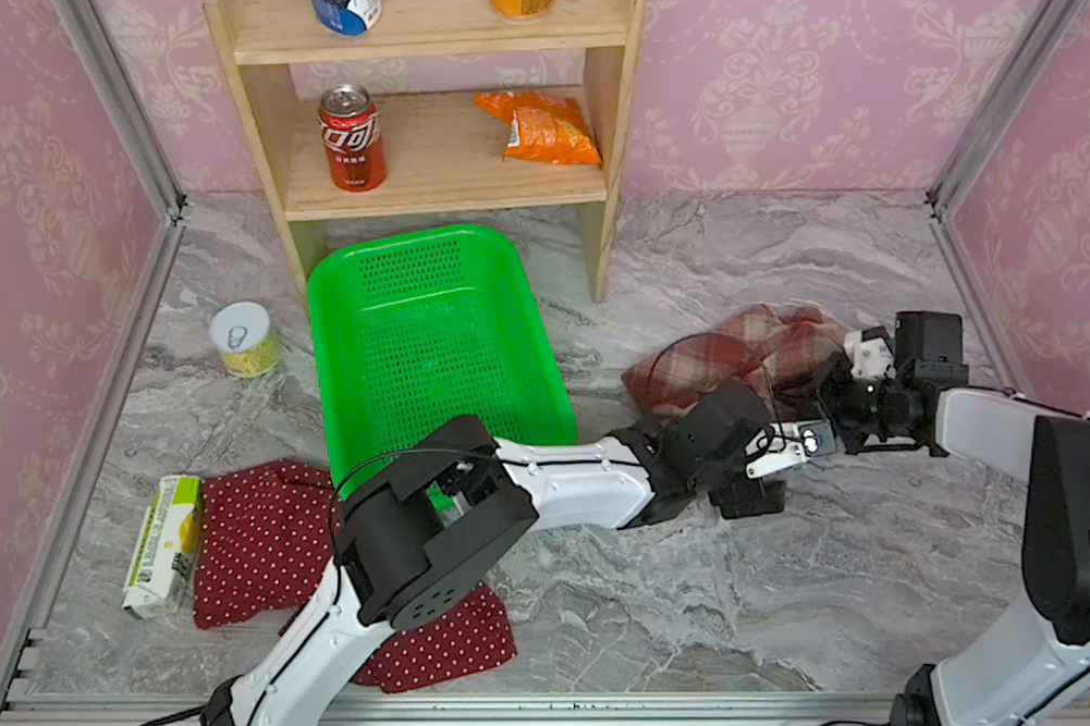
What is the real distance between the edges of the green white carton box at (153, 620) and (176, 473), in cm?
15.0
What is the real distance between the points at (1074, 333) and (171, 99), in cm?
121.7
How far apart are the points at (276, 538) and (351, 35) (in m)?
0.512
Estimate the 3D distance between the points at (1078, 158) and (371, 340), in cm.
90.8
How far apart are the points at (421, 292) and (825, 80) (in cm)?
62.1
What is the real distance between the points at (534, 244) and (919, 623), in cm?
65.6
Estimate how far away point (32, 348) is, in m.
0.933
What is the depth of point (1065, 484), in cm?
49.5
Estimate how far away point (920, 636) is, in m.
0.833
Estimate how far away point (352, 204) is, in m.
0.938
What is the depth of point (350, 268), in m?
1.043
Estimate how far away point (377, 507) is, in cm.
56.2
